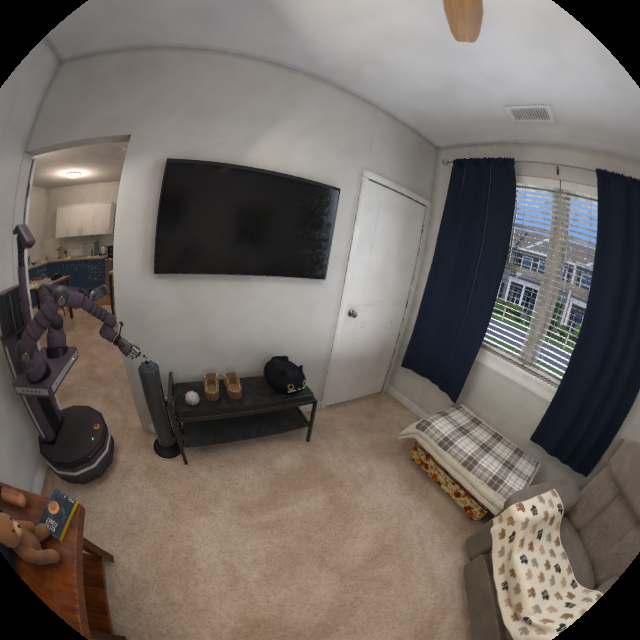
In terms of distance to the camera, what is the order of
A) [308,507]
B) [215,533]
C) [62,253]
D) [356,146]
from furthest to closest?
[62,253] > [356,146] > [308,507] > [215,533]

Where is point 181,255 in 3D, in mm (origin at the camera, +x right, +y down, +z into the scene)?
(-761, -355, 1125)

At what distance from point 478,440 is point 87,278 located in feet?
23.384

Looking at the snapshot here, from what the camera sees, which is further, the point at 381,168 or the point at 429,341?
the point at 429,341

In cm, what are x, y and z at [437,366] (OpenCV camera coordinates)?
(107.5, 42.5, 197.1)

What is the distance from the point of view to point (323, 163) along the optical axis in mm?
1367

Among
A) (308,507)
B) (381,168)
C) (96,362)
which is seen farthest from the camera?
(96,362)

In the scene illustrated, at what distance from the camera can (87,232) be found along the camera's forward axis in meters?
3.393

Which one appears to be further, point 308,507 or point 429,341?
point 429,341

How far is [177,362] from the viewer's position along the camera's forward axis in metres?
1.361

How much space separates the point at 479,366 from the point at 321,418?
1455 mm

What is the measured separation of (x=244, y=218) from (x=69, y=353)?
1.360 m

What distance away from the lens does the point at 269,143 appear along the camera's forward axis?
3.798 ft

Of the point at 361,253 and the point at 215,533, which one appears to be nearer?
the point at 215,533

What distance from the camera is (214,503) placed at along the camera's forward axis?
103.3 centimetres

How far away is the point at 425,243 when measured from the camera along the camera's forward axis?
2.102m

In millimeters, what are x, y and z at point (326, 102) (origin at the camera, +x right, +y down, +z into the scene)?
(46, -1527, 1179)

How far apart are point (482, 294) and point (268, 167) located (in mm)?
1748

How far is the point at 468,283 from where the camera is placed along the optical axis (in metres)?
1.676

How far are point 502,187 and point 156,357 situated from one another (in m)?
2.779

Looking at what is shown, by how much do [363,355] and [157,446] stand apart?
191.8 cm

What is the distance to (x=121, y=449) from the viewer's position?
1.118 m

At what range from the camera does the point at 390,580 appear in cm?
67.3
